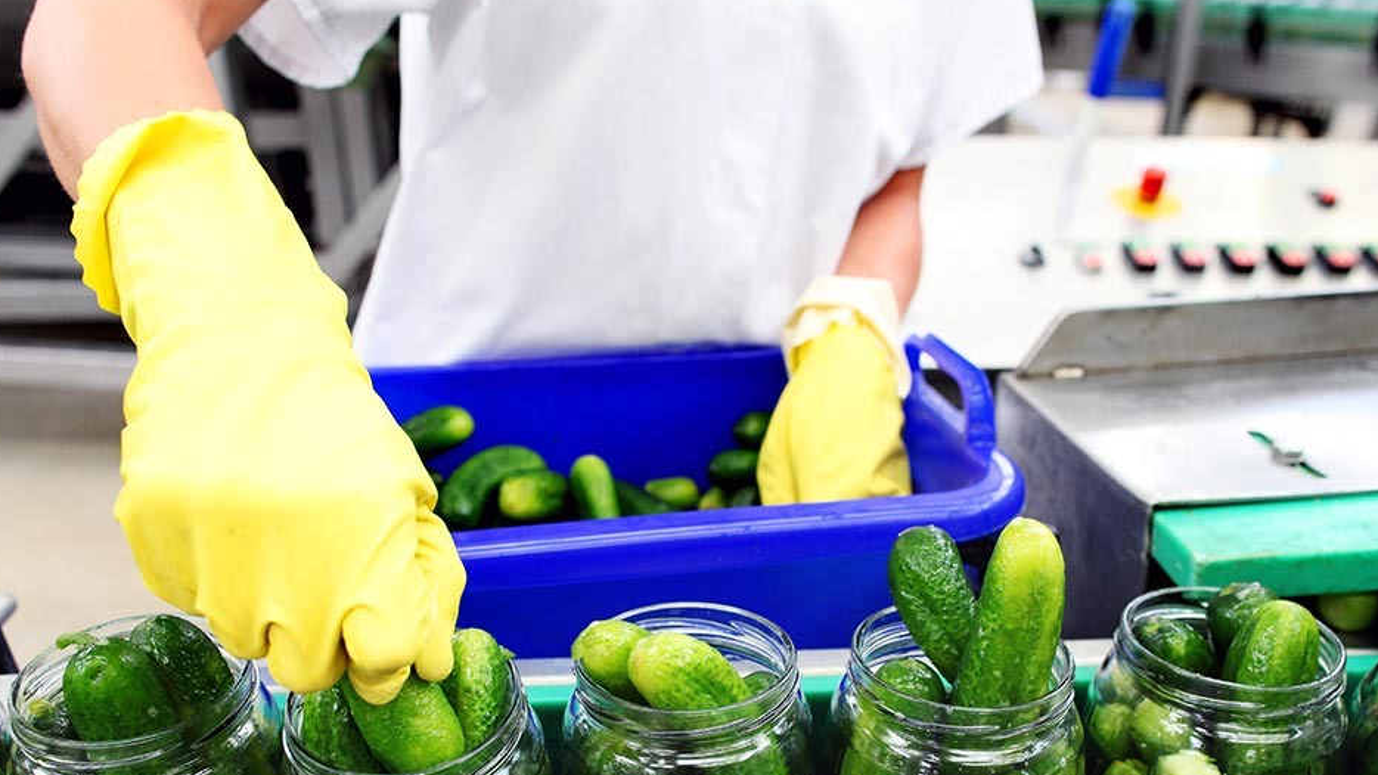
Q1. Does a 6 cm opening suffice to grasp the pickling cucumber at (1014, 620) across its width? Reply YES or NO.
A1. YES

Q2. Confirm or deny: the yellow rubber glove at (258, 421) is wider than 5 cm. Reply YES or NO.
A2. YES

